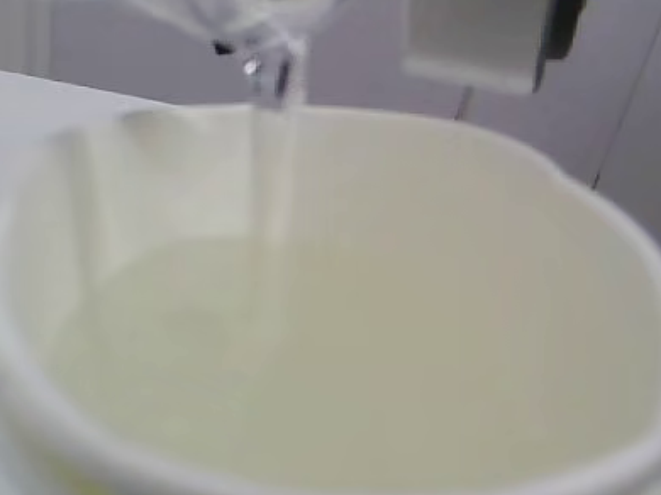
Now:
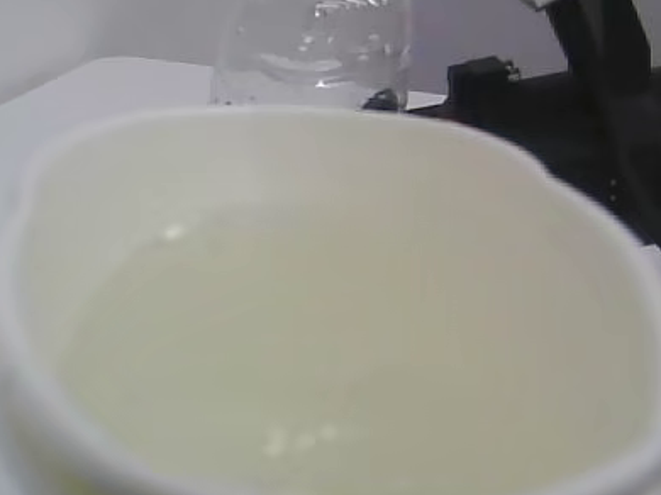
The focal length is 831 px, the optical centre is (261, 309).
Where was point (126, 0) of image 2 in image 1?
out of view
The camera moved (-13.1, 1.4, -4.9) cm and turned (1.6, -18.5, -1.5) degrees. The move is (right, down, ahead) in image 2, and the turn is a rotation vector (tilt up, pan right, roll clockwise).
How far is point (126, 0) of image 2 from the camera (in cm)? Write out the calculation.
Same point in image 1: out of view, so can't triangulate
Estimated depth ≈ 64.6 cm
